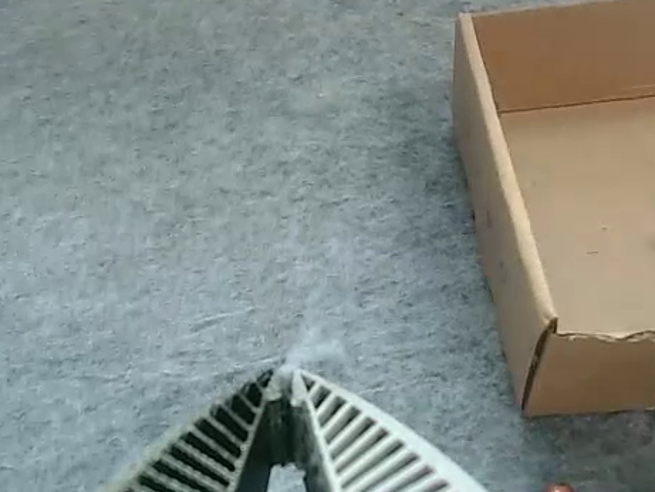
Depth of point (272, 253) from the viewer (millimeters)? Answer in JSON. -> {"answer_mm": 264}
Depth of point (88, 428) from the viewer (millimeters)? Answer in JSON. -> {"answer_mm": 219}
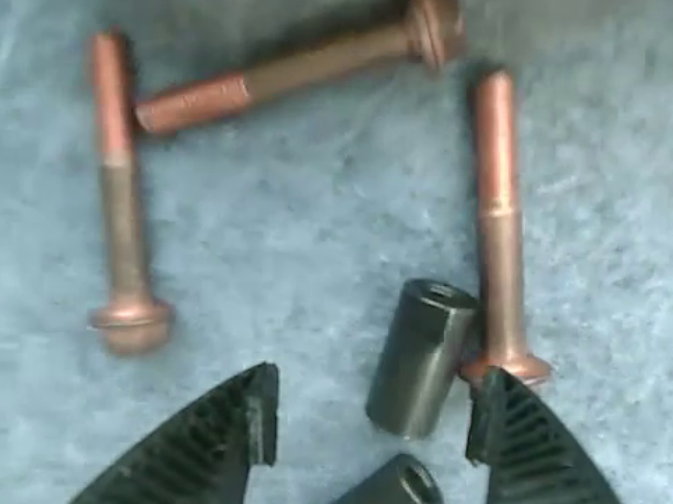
Depth of point (366, 284) from the viewer (millimeters)? Answer in JSON. -> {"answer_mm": 154}
Depth of point (528, 467) from the viewer (millimeters)? Answer in JSON. -> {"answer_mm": 97}
